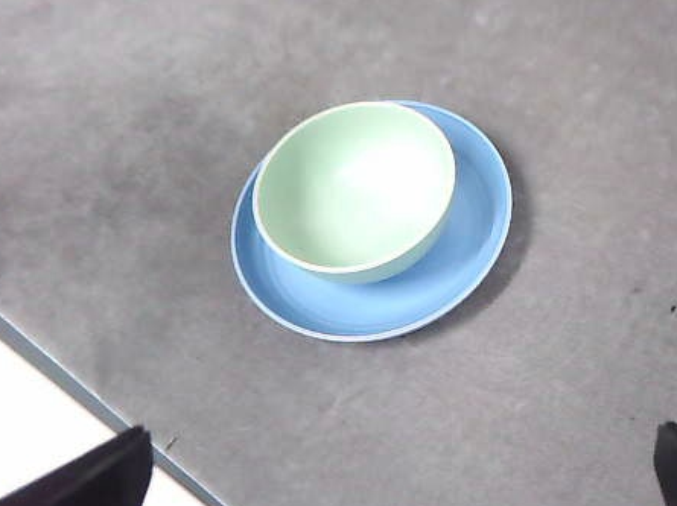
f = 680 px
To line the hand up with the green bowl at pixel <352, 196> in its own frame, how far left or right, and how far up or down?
left 0.037m, down 0.050m

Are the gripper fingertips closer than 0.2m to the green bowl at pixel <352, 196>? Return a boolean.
false

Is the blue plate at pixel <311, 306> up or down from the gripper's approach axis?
down

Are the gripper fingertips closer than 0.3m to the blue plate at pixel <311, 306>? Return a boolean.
false

